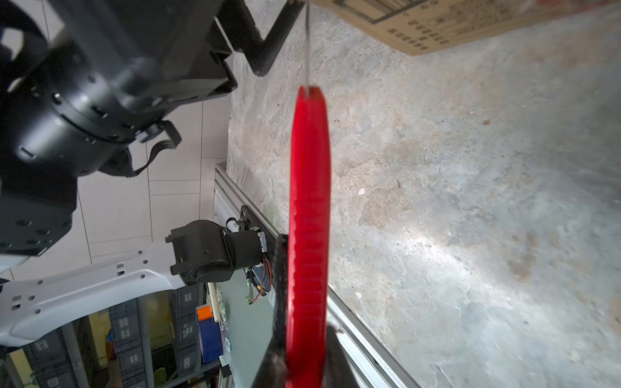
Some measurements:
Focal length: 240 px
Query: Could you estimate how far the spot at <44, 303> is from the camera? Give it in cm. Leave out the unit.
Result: 25.0
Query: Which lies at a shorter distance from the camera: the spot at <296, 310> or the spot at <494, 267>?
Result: spot at <296, 310>
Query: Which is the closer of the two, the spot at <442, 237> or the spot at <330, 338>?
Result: spot at <330, 338>
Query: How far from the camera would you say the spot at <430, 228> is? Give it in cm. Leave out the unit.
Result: 20.3
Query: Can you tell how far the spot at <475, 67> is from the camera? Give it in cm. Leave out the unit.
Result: 17.5
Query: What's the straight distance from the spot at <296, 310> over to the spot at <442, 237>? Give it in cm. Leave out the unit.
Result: 17.0
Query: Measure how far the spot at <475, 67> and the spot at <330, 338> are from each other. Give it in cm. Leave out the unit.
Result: 19.3
